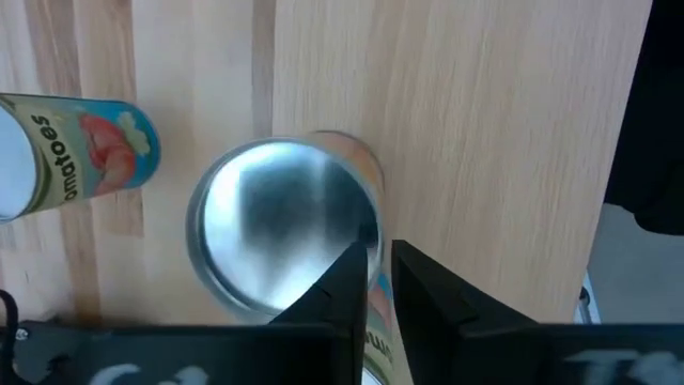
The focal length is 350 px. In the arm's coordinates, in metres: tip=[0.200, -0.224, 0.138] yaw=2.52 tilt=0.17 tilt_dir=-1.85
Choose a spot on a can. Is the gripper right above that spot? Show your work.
Can: pixel (79, 154)
Going straight down, the gripper lands at: (372, 196)
Offset right in the image ≈ -0.162 m
Offset up in the image ≈ 0.027 m
Image right, in the arm's axes = (cos(yaw), sin(yaw)) = (cos(2.52), sin(2.52)) = (-0.813, 0.582)
Image up, in the arm's axes = (-sin(yaw), cos(yaw)) = (-0.582, -0.813)
Move = offset right × image right + offset up × image up = -0.162 × (-0.813, 0.582) + 0.027 × (-0.582, -0.813) = (0.116, -0.116) m
New position = tip + move = (0.200, -0.224) + (0.116, -0.116) = (0.316, -0.340) m
Length of the move = √(0.116² + (-0.116)²) = 0.164 m
Lined up (within 0.02 m)? 0.164 ≥ 0.02, so no
